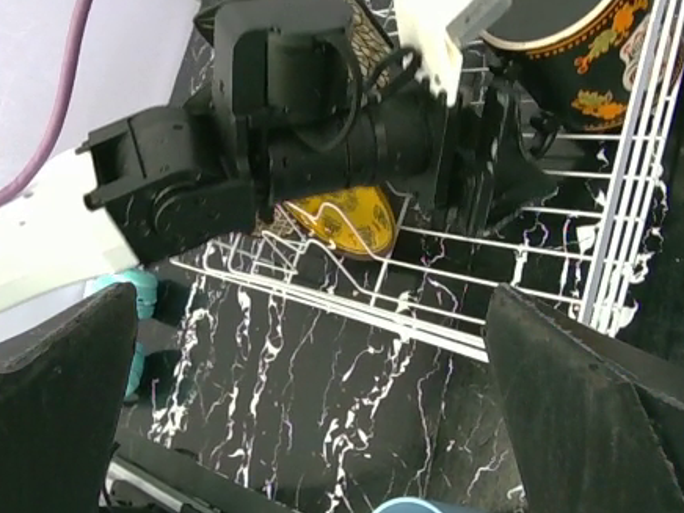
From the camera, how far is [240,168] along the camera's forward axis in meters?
0.321

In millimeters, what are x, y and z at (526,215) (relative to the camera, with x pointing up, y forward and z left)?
(32, 481, -142)

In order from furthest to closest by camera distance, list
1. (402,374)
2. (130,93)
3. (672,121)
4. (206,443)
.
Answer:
(130,93)
(206,443)
(402,374)
(672,121)

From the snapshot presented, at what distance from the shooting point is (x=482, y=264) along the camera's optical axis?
1.621ft

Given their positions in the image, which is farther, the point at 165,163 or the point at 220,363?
the point at 220,363

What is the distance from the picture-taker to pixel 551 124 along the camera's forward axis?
440mm

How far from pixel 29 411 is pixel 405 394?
1.421 feet

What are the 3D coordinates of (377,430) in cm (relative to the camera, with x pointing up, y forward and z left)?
(-14.2, 51.4, -2.8)

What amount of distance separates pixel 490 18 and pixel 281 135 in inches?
5.20

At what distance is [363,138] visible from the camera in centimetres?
35.5

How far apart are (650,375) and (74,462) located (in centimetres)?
9.8

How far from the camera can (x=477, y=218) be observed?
389 millimetres

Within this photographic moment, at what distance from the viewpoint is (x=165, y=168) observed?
1.005 ft

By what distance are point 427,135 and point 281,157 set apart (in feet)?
0.299

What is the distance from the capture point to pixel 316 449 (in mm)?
549

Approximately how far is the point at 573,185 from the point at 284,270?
0.984 feet

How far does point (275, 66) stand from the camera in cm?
29.9

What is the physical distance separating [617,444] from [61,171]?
1.004 feet

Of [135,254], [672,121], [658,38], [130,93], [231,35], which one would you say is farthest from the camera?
[130,93]

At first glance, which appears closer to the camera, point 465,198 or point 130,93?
point 465,198

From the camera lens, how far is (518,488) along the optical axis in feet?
1.398

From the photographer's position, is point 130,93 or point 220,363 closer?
point 220,363

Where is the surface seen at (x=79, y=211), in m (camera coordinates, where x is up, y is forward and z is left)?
(0.023, 0.304, 0.133)
